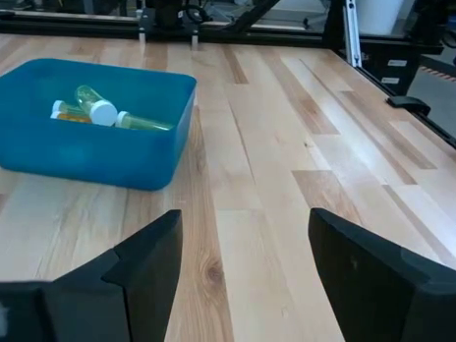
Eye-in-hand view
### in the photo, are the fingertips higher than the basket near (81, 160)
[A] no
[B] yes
A

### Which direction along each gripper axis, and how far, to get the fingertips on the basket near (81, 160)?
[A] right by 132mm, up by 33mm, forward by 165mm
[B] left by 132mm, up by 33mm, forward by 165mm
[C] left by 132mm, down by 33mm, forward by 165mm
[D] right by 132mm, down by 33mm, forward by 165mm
C

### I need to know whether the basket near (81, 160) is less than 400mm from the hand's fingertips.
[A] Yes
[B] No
A

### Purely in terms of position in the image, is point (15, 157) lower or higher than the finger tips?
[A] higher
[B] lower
A

